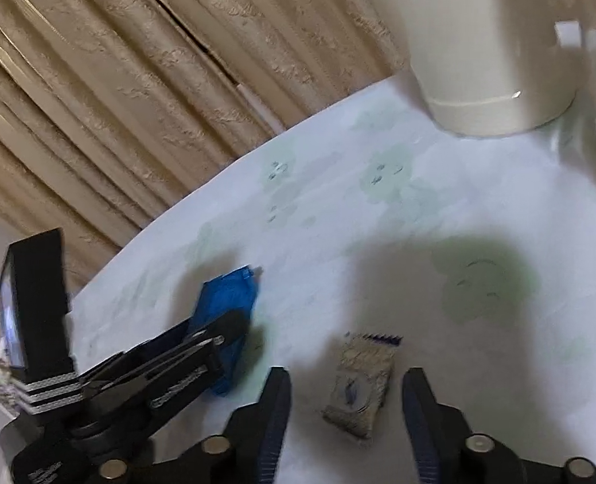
distance camera to point (331, 209): 27.0 cm.
point (541, 165) camera range: 16.8 cm.
point (261, 256) or point (162, 217) in front: Point (261, 256).
camera-to-point (150, 273) distance: 44.0 cm.
measured depth of point (544, 62): 16.5 cm.
point (359, 430) depth value: 13.9 cm.
point (544, 62) distance from point (261, 256): 25.7 cm.
